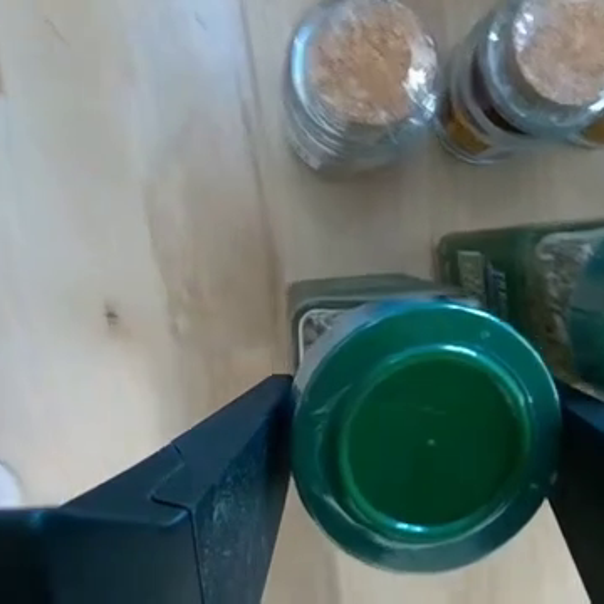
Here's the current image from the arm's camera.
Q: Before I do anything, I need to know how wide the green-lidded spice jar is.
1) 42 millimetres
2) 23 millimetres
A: 1) 42 millimetres
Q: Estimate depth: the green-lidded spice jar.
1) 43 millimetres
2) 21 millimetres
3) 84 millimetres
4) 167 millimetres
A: 3) 84 millimetres
